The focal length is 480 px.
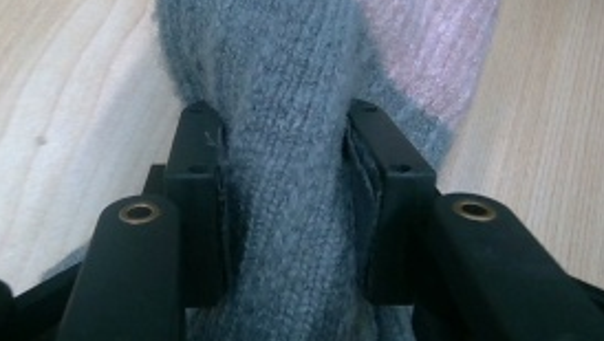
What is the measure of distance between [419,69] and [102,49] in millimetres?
137

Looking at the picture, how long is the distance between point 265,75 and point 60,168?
0.392ft

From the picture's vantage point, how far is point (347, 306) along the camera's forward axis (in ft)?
0.289

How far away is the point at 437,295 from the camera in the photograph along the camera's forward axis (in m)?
0.075

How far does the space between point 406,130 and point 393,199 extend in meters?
0.041

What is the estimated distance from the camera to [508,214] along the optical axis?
78 millimetres

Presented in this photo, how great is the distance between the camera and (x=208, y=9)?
0.095m

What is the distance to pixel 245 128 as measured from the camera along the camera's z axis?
0.295ft

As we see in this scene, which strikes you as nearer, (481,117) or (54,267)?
(54,267)

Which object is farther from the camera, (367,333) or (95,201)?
(95,201)

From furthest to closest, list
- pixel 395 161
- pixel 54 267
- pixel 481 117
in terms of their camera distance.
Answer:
pixel 481 117, pixel 54 267, pixel 395 161

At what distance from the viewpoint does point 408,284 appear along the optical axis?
87 millimetres

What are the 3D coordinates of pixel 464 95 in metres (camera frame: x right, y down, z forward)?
(0.040, -0.019, 0.125)

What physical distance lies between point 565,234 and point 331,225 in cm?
14.1

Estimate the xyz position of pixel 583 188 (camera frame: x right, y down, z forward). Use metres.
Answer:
(0.110, 0.007, 0.203)

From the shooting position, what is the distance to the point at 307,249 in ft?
0.288

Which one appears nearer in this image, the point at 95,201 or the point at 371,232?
the point at 371,232

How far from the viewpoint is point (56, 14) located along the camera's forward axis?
19.5cm

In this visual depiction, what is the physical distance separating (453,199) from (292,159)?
2.8cm

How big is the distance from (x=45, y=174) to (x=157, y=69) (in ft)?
0.201

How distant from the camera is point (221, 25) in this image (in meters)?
0.093

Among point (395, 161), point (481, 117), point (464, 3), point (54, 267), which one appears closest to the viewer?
point (395, 161)

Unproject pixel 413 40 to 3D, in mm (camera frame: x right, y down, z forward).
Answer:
(26, -31, 116)
